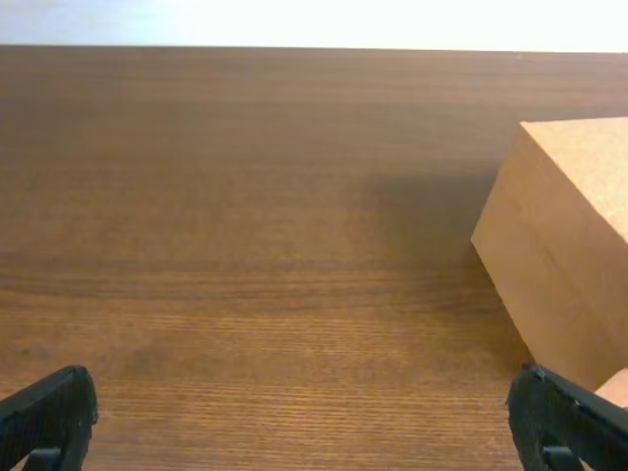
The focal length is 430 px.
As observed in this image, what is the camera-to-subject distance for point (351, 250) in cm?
31.2

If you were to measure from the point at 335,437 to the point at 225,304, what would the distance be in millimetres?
108

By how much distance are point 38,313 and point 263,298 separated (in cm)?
14.5

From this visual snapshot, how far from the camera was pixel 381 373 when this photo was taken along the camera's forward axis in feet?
0.803

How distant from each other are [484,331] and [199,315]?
18.0 cm

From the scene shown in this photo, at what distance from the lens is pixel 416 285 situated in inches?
11.44

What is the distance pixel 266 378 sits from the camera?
24.1cm

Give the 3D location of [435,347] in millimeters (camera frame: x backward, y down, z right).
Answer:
(-257, 68, 73)

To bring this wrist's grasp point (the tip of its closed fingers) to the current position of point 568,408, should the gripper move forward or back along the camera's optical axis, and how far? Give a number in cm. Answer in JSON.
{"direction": "back", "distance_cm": 2.0}

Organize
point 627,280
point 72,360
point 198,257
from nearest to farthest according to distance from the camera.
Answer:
point 627,280, point 72,360, point 198,257

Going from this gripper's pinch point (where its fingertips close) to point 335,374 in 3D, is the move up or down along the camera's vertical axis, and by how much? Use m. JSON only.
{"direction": "down", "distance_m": 0.046}

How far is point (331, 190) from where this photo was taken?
361 mm

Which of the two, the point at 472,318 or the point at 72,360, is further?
the point at 472,318

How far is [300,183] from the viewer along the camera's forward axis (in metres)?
0.365

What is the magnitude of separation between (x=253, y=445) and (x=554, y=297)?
17.8 centimetres

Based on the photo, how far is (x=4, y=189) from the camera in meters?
0.354

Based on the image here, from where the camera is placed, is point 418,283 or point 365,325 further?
point 418,283

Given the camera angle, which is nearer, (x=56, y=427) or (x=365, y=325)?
(x=56, y=427)

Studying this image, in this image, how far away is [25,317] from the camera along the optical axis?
0.871 feet

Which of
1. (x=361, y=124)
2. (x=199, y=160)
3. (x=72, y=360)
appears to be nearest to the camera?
(x=72, y=360)

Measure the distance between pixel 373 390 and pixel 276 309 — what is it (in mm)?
79

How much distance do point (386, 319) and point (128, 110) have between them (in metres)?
0.355

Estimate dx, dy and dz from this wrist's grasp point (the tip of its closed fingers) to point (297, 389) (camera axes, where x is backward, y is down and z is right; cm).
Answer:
(-14.2, 5.2, -0.6)

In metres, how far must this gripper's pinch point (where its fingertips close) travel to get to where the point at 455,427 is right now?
0.165

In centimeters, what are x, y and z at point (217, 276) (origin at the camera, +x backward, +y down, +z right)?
(-29.2, 2.8, -6.6)

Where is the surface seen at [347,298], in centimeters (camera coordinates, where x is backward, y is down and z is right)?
(-28.2, 4.2, 2.2)

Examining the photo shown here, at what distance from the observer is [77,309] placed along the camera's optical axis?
0.887ft
